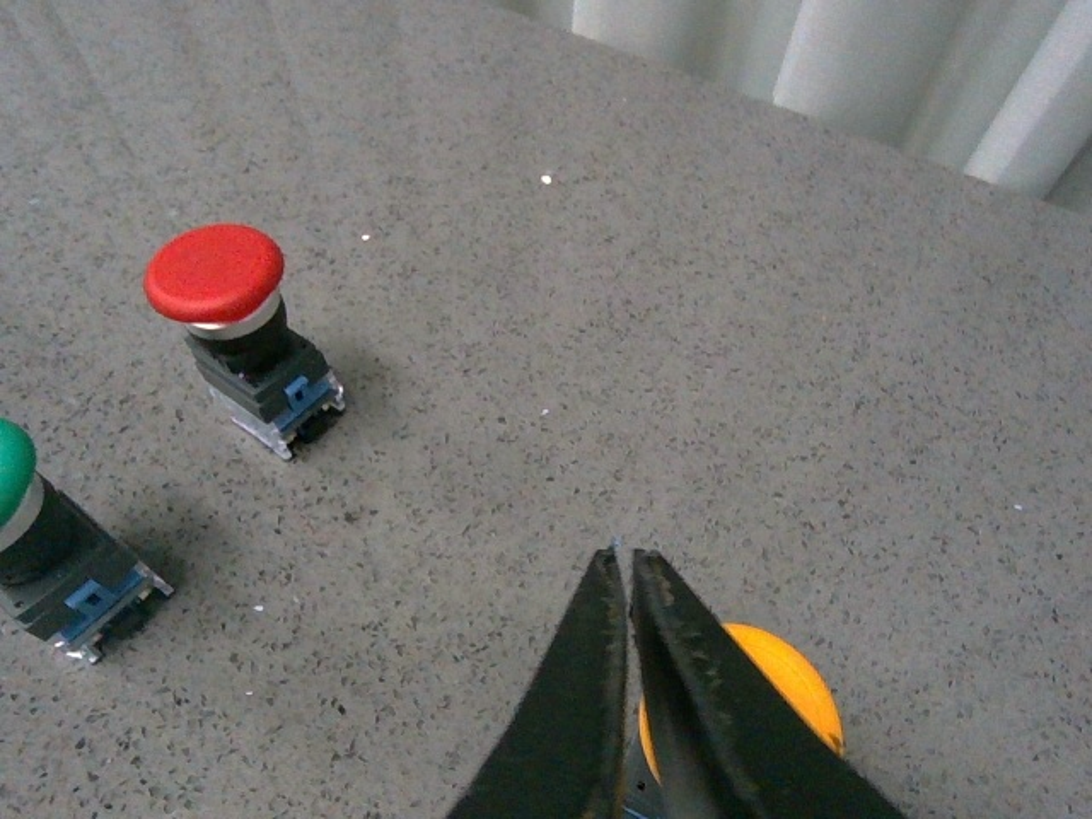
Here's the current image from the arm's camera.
Question: To bring the red cap at column 214, row 273 to the green-capped button at column 17, row 447, should the robot move it toward the left or the right side of the image?
Answer: left

Question: Which way does the red cap at column 214, row 273 have to go in the picture to reach the green-capped button at column 17, row 447? Up or down?
Answer: down

Question: Is the measured width of the red cap at column 214, row 273 above 0.018 metres? True or false?
Answer: true

